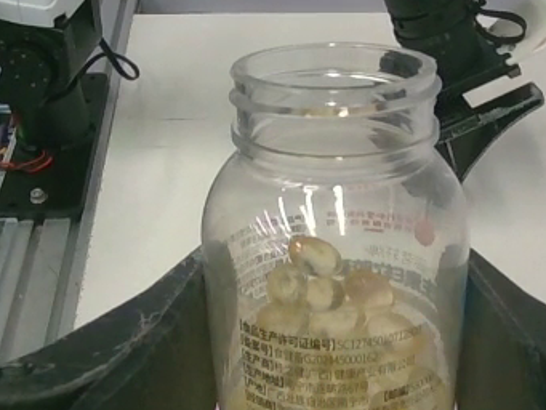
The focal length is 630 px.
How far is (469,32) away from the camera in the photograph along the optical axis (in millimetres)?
417

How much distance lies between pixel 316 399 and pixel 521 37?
400 millimetres

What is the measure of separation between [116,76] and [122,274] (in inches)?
10.59

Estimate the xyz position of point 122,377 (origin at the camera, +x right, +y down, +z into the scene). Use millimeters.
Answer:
(-18, 20, 77)

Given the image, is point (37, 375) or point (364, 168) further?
point (364, 168)

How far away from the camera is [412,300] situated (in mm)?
107

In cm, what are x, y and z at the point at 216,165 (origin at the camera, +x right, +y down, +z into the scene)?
(-5.0, -3.6, 58.3)

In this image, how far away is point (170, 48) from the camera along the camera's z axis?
0.72m

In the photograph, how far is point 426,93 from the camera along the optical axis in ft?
0.33

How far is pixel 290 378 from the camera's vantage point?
0.358 ft

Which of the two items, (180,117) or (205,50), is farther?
(205,50)

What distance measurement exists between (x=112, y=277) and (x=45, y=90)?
0.533 feet

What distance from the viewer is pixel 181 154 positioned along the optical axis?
59.4cm

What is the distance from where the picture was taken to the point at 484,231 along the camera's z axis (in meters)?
0.52

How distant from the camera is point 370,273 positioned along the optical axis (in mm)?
104

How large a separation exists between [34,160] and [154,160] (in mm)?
103

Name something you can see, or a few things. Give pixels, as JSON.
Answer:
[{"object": "clear vial", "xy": [333, 273]}]

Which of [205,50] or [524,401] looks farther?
[205,50]
